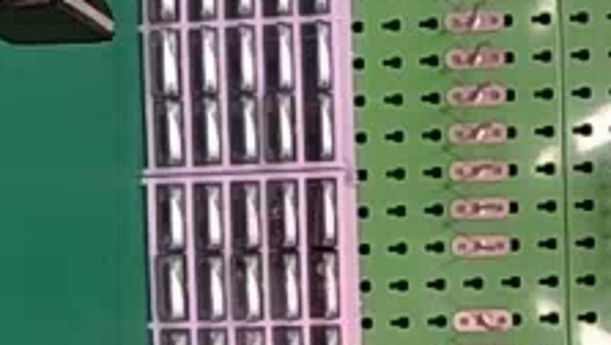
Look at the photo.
- Which sits in front relative to the camera, the spot at <75, 113> or the spot at <510, 146>?
= spot at <75, 113>
- Of the spot at <563, 239> and the spot at <15, 160>, which has the smaller depth?
= spot at <15, 160>
- What's the distance to the spot at <609, 127> from the camera position (m)? A rough figure will do. Digits only.
= 0.74
